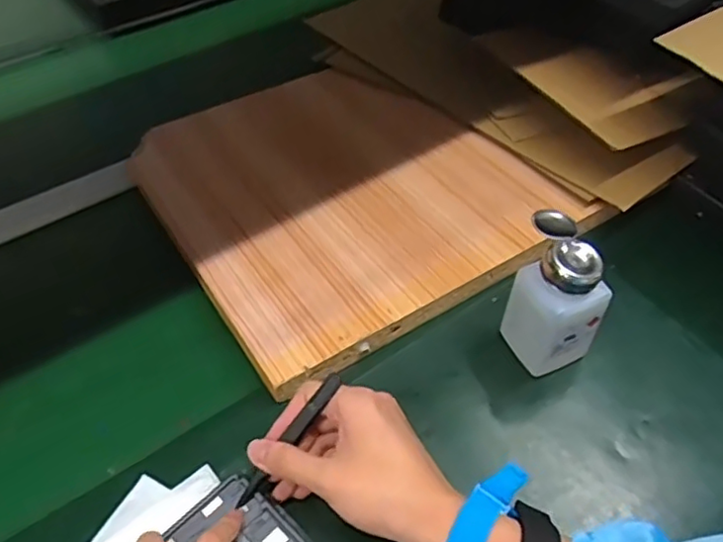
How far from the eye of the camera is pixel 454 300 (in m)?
0.52

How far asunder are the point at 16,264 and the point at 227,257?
241 mm

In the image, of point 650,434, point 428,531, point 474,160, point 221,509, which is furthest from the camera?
point 474,160

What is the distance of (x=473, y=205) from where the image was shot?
58.7cm

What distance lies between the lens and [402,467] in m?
0.36

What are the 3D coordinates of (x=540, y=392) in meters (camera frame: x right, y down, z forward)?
(0.137, 0.093, 0.478)

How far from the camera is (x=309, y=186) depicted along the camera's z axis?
0.60 metres

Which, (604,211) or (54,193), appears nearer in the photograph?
(604,211)

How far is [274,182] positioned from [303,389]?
0.871ft

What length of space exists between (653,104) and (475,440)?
0.39 metres

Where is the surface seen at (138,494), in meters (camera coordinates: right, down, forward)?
(-0.152, 0.152, 0.423)

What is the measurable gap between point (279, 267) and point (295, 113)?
9.36 inches

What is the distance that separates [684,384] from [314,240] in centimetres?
32.2

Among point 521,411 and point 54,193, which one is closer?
point 521,411

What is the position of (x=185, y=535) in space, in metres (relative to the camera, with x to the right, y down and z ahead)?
(-0.113, 0.170, 0.399)

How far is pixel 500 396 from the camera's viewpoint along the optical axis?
0.48 m

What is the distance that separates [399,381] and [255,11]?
2.518 ft

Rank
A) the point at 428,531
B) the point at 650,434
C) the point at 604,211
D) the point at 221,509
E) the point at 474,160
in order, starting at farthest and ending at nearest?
the point at 474,160
the point at 604,211
the point at 650,434
the point at 221,509
the point at 428,531

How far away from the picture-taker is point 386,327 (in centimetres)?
48.7

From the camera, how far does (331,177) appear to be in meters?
0.61

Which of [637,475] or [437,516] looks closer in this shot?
[437,516]

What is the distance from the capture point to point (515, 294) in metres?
0.47

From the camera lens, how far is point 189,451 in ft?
1.44
